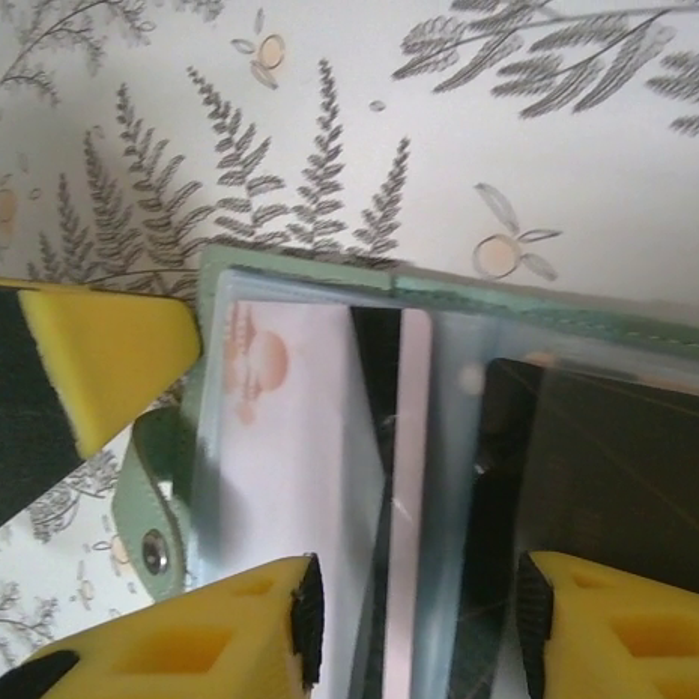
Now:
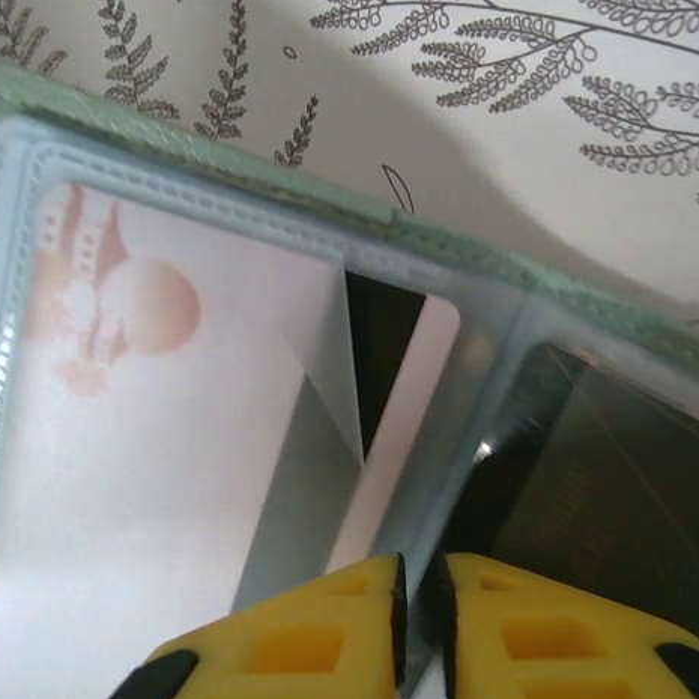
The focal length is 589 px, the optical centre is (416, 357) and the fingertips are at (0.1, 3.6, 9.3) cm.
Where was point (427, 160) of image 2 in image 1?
[519, 169]
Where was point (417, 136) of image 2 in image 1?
[506, 150]
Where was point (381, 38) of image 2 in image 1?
[459, 73]
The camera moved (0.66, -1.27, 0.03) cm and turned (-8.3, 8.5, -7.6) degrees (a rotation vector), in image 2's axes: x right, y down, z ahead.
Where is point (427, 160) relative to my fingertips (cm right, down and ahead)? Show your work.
Match in image 1: (519, 169)
Lens distortion: small
Corrected for the turn = (519, 169) rotated by (8.3, -8.5, 7.6) degrees = (465, 85)
Shift in y = 85 - 160 = -75 px
Pixels from centre = 85 - 357 = -272 px
Depth = (focal length * move down - pixels from centre * move ahead) / shift = (589 * (-1.27) - (-272) * 0.03) / (-75) = (-748.03 - (-8.16)) / (-75) = -739.87 / (-75) = 9.9 cm
Right of the camera = (x - centre x) * depth / focal length = (427 - 416) * 9.9 / 589 = 0.2 cm
Down from the camera = (y - centre y) * depth / focal length = (160 - 357) * 9.9 / 589 = -3.3 cm
Offset = (right, down, depth) - fingertips = (0.2, -3.3, 9.9) - (0.1, 3.6, 9.3) = (0.1, -6.9, 0.6) cm
Would the fingertips close on that exact spot? no
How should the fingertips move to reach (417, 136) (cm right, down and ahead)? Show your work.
Match in image 1: (506, 150)
Lens distortion: small
Corrected for the turn = (506, 150) rotated by (8.3, -8.5, 7.6) degrees = (454, 61)
Shift in y = 61 - 136 = -75 px
Pixels from centre = 61 - 357 = -296 px
Depth = (focal length * move down - pixels from centre * move ahead) / shift = (589 * (-1.27) - (-296) * 0.03) / (-75) = (-748.03 - (-8.88)) / (-75) = -739.15 / (-75) = 9.9 cm
Right of the camera = (x - centre x) * depth / focal length = (417 - 416) * 9.9 / 589 = 0.0 cm
Down from the camera = (y - centre y) * depth / focal length = (136 - 357) * 9.9 / 589 = -3.7 cm
Offset = (right, down, depth) - fingertips = (0.0, -3.7, 9.9) - (0.1, 3.6, 9.3) = (-0.1, -7.3, 0.6) cm
Would the fingertips close on that exact spot? no
